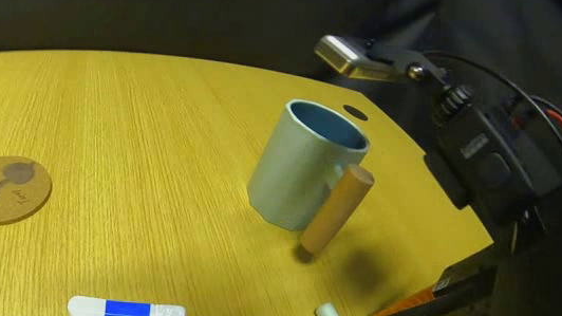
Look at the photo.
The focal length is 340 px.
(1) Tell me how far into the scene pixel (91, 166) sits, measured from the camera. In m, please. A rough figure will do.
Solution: 0.23 m.
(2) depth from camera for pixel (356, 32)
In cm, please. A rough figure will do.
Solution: 68 cm.
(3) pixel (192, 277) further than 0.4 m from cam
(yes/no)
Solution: No.
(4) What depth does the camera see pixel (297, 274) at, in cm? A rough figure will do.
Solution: 23 cm.
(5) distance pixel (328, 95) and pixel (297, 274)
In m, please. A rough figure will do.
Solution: 0.44 m.
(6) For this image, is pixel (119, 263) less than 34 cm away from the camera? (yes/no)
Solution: Yes.
